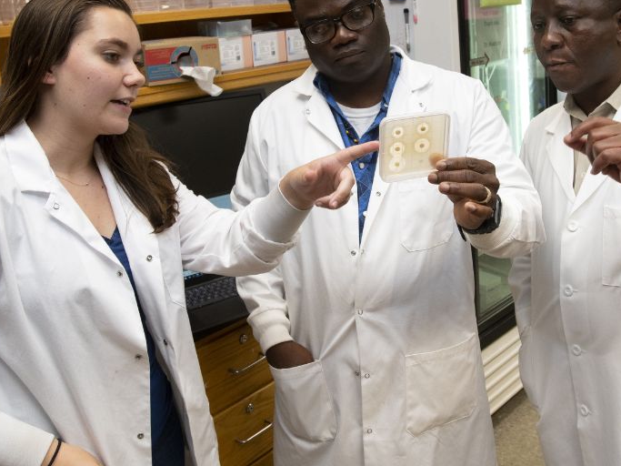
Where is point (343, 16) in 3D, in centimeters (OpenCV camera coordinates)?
(7, -47, 166)

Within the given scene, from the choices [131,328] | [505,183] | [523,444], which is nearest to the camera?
[131,328]

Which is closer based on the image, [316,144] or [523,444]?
[316,144]

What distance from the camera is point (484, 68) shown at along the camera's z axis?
3.18 m

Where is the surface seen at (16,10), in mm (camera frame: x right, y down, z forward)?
(-784, -594, 2073)

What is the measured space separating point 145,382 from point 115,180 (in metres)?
0.38

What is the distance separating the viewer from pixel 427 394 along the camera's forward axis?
1.72 m

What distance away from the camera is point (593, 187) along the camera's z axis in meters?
1.55

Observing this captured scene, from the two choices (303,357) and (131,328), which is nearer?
(131,328)

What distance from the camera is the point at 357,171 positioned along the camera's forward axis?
174 cm

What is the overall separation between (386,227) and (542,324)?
41 cm

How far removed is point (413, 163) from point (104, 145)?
23.2 inches

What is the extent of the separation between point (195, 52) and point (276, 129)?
654 mm

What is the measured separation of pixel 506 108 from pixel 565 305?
2.03 metres

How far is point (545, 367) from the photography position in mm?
1717

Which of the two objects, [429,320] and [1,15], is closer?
[429,320]

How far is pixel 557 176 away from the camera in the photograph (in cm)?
165

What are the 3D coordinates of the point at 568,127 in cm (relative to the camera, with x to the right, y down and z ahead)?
(57, -23, 167)

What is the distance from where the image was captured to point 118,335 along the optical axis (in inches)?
51.9

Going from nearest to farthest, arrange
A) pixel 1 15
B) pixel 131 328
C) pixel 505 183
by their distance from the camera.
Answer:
pixel 131 328 → pixel 505 183 → pixel 1 15

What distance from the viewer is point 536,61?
3535mm

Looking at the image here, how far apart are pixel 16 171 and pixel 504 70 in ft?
8.41

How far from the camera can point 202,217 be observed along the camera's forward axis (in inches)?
63.0
